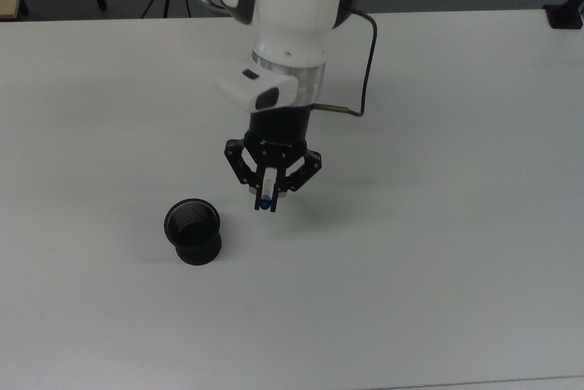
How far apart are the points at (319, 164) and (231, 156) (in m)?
0.118
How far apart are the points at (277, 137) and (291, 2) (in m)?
0.160
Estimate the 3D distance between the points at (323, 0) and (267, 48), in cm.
7.8
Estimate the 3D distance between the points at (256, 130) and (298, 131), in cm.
5.2
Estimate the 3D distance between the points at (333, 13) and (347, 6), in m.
0.105
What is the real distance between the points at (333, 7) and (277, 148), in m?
0.193
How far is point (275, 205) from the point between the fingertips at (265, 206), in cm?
1.8
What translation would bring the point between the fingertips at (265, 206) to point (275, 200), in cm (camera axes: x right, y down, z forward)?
1.5, -1.0, -2.1
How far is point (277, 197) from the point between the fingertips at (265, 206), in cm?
2.9
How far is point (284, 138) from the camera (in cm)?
59.3
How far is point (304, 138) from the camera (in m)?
0.618
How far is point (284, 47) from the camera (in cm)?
52.4
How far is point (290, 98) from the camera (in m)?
0.549
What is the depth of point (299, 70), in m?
0.535
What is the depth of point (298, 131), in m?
0.596
